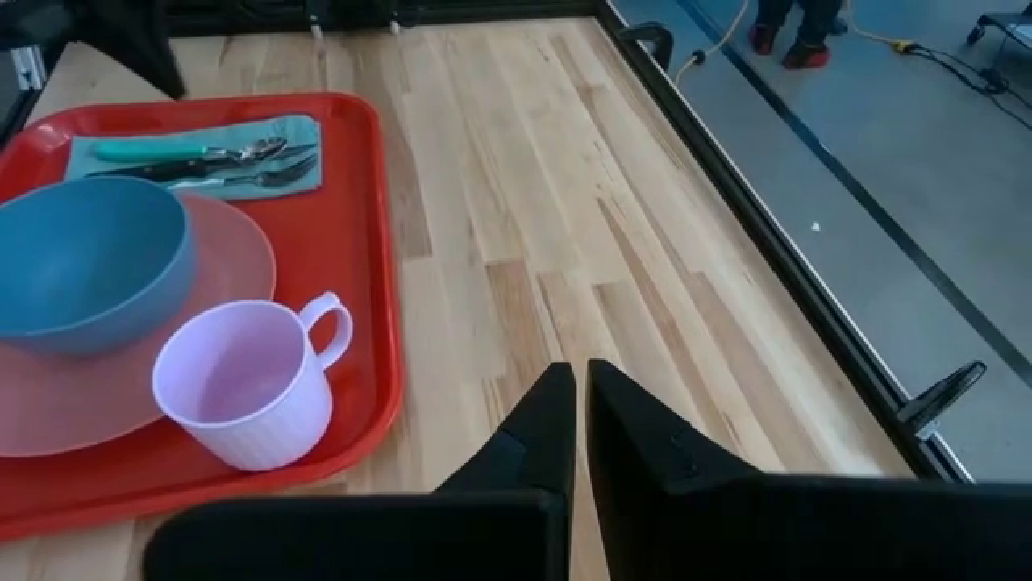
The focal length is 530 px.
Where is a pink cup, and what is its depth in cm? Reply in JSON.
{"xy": [237, 380], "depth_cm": 36.0}
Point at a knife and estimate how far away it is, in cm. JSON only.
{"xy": [191, 168], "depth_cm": 52.5}
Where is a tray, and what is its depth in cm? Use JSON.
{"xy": [149, 473], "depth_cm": 34.4}
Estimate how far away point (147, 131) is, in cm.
56.1
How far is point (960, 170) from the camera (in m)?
2.129
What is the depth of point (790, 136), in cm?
219.1
